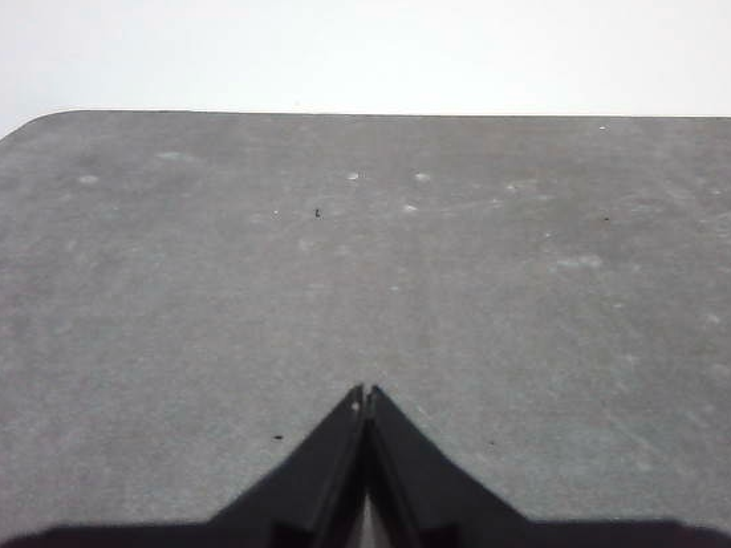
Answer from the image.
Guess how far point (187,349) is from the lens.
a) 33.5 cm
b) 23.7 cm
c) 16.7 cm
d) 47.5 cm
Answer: a) 33.5 cm
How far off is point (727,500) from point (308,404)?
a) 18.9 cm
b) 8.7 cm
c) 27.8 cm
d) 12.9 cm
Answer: a) 18.9 cm
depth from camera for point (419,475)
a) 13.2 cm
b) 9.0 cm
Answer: b) 9.0 cm
